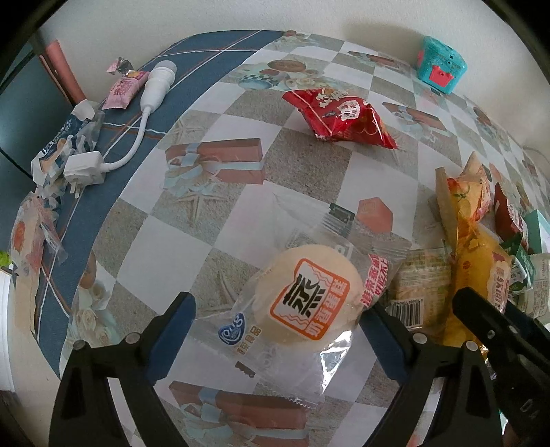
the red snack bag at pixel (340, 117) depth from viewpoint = 13 cm.
